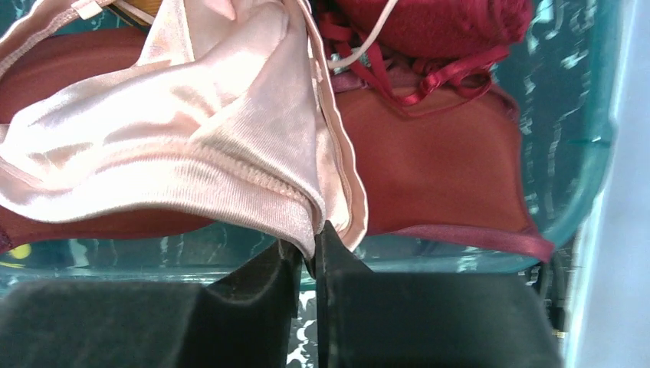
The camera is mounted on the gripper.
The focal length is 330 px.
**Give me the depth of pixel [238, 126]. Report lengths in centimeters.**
Roughly 11.1 centimeters.

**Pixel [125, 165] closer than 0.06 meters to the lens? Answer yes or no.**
No

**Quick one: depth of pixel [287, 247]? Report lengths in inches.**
Somewhere near 4.2 inches.

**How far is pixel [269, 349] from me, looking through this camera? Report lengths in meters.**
It's 0.061 meters away.

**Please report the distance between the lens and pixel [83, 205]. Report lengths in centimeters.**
The camera is 10.9 centimeters from pixel [83, 205].

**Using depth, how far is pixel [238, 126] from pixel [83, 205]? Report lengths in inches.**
The distance is about 2.3 inches.

